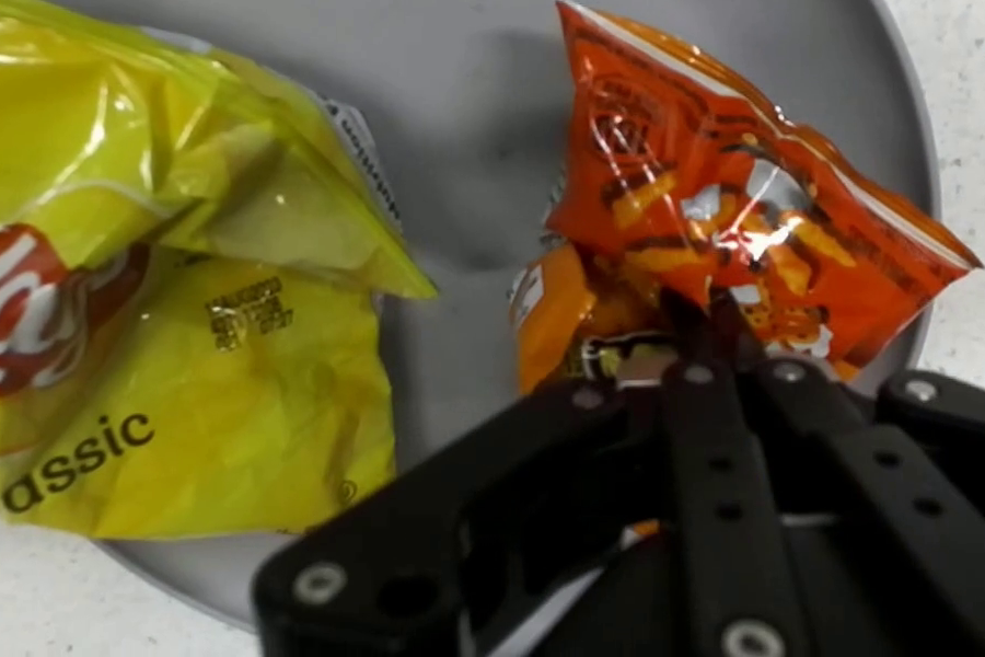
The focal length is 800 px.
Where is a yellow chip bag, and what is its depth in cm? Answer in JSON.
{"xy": [262, 394], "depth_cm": 18.7}
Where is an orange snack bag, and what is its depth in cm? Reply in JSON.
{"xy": [764, 198], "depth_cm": 15.2}
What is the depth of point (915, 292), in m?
0.16
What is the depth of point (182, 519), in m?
0.18
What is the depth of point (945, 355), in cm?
23.8
